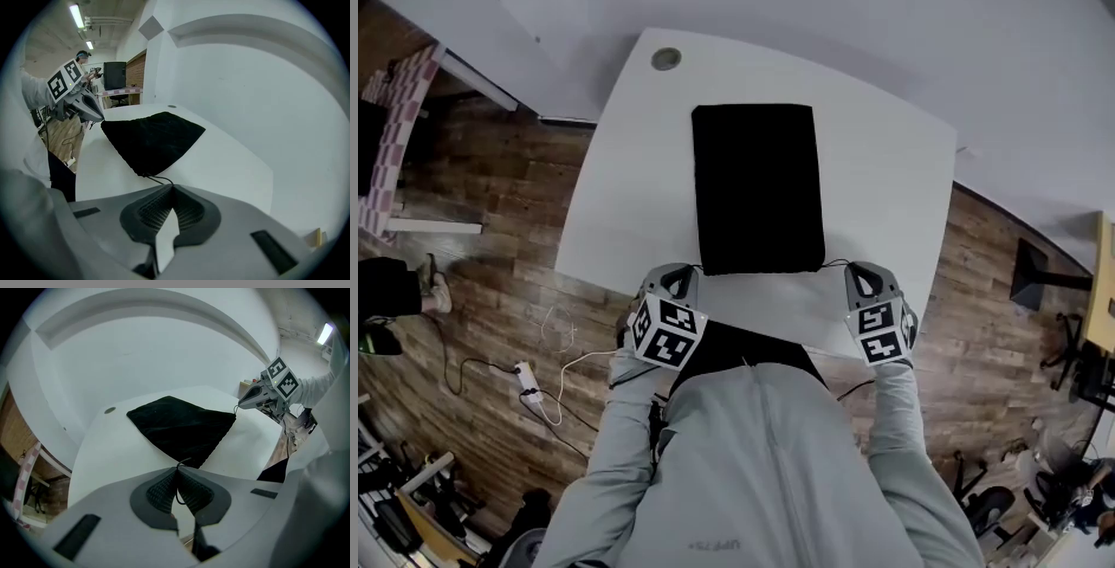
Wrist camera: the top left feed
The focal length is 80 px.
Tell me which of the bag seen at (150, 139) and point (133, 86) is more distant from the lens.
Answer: point (133, 86)
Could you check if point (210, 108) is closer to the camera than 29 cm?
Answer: no
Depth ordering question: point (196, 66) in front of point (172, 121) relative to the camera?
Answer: no
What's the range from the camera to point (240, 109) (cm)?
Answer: 45.0
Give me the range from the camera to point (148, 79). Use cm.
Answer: 85.0
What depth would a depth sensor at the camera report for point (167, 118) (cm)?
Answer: 39.2
